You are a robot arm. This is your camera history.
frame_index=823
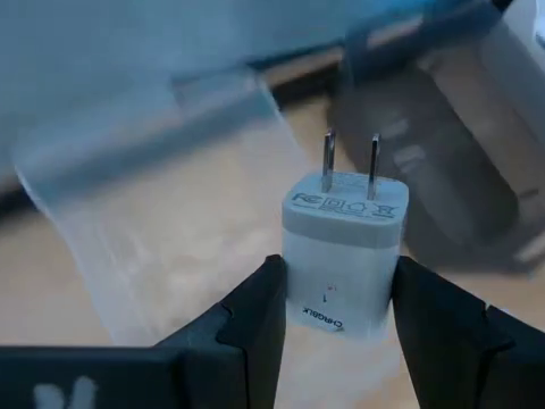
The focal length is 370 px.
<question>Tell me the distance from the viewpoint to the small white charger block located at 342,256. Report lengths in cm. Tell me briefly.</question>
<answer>Looks like 9.1 cm.</answer>
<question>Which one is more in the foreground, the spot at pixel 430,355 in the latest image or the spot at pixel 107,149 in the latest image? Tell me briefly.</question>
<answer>It looks like the spot at pixel 430,355 in the latest image is nearer.</answer>
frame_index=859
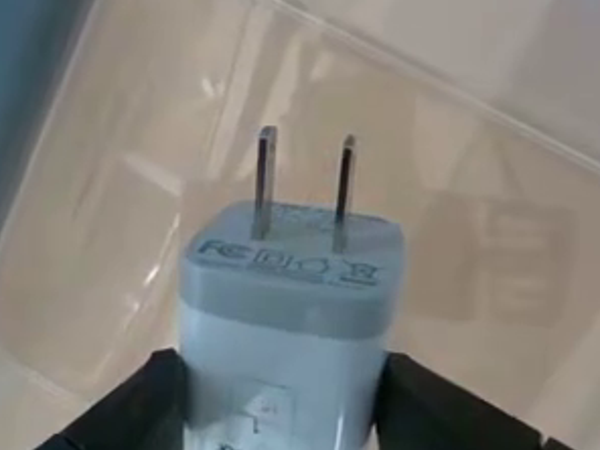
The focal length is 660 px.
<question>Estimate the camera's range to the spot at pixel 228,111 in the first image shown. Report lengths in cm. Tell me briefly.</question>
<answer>About 26.5 cm from the camera.</answer>
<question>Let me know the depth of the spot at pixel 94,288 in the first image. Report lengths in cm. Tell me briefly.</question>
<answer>25.1 cm or so.</answer>
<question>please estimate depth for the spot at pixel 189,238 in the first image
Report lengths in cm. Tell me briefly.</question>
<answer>Maybe 27.0 cm.</answer>
